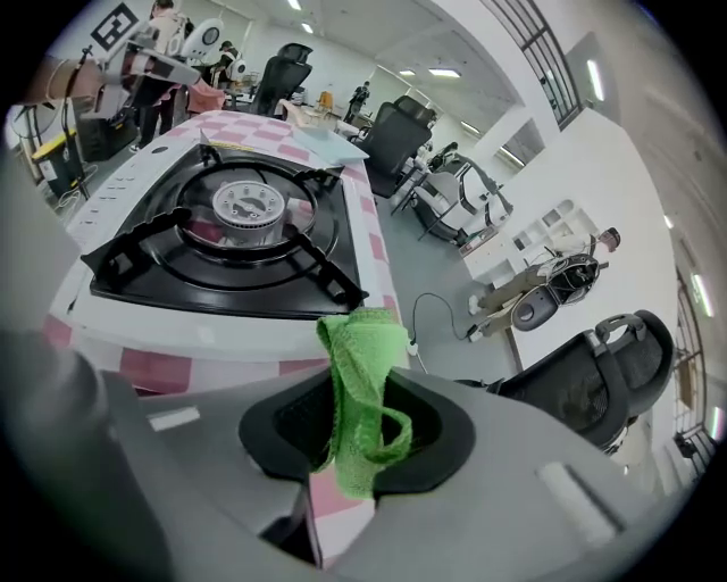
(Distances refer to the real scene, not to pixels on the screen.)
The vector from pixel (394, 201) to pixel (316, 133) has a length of 2.0 meters.
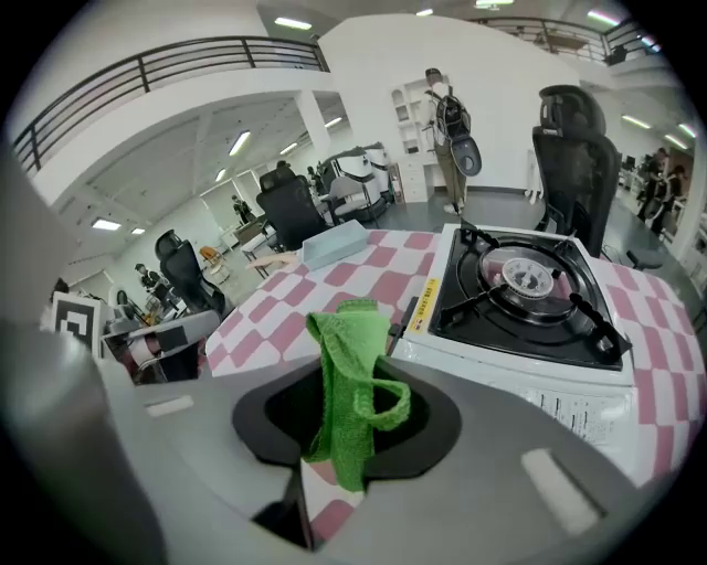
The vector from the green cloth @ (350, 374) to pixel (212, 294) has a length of 1.8 meters.
